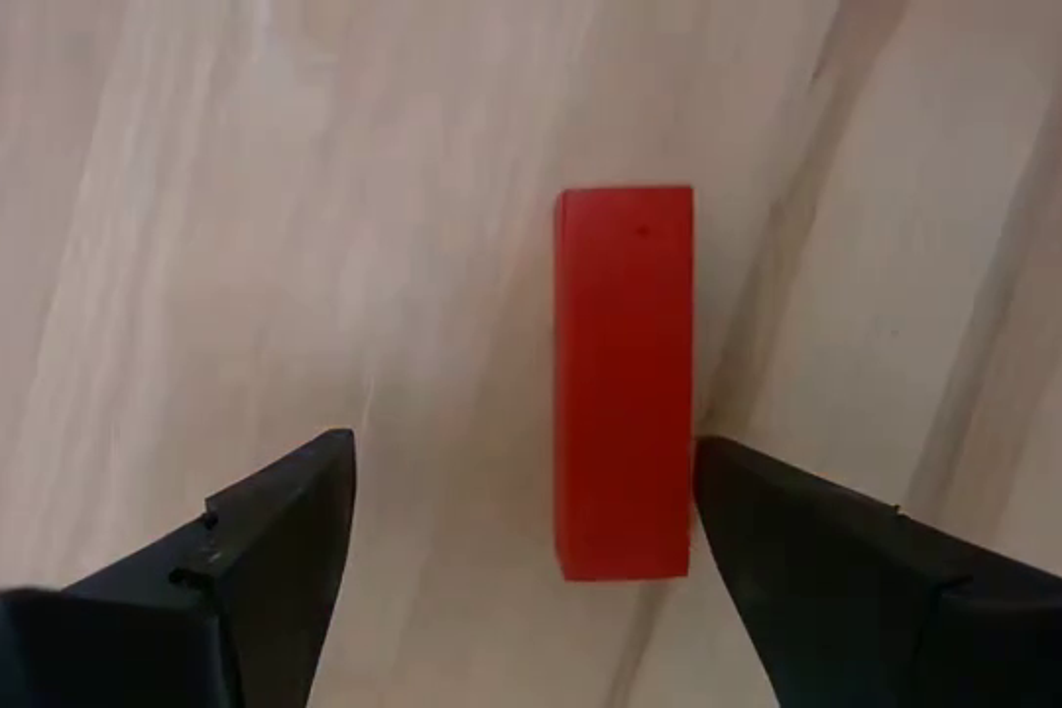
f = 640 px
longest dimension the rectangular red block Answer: 7.3 cm
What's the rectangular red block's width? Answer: 2.5 cm
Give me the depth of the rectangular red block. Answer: 11.8 cm
